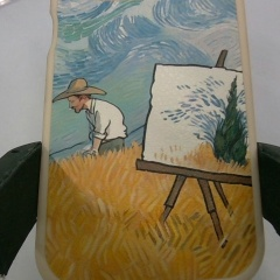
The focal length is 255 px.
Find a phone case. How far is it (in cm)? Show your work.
Location: (140, 175)
Opposite edges: (43, 140), (256, 140)
Size in the image = 256 - 43 = 213 px
Physical size ≈ 6.9 cm
Depth = focal length * physical size / size in the image = 255 * 6.9 / 213 = 8.3 cm
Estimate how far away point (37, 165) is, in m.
0.082
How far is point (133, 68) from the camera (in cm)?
8.6
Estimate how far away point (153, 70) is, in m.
0.086
